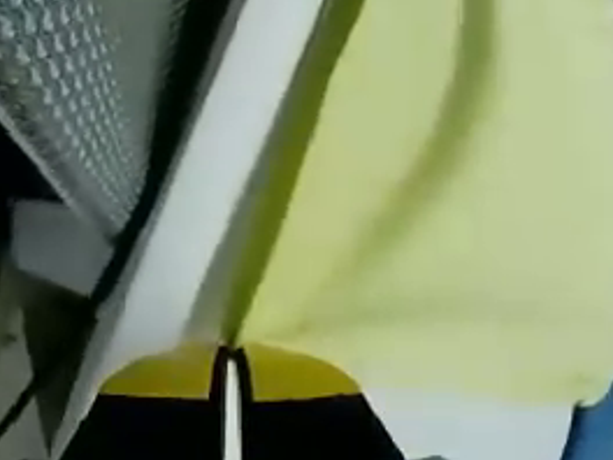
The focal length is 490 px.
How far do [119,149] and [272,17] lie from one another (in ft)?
0.239

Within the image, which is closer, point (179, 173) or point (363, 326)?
point (179, 173)

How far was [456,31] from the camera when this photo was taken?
7.86 inches

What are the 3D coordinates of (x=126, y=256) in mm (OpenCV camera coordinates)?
(-49, 9, 130)

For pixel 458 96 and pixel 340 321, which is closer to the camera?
pixel 340 321

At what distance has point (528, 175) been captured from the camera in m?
0.219

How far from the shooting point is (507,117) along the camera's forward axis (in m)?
0.214

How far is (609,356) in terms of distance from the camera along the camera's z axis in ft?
0.868

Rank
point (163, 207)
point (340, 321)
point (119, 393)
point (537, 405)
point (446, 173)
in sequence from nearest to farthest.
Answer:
point (119, 393), point (163, 207), point (340, 321), point (446, 173), point (537, 405)

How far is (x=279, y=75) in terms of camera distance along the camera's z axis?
14.7 cm

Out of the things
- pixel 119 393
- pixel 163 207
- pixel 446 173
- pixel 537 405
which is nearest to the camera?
pixel 119 393

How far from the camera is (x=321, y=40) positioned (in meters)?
0.157

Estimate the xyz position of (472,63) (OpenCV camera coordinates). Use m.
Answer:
(0.076, -0.070, 0.203)

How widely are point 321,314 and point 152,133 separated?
0.074 meters

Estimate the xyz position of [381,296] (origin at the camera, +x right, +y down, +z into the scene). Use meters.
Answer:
(0.025, 0.022, 0.163)

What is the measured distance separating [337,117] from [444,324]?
0.283 feet

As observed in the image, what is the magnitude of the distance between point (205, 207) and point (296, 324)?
0.147 feet

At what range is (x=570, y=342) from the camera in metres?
0.234

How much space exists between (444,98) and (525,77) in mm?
74

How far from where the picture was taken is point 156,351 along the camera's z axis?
121mm

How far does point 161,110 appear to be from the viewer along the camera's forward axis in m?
0.129

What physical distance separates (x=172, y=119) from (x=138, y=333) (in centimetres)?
6.2
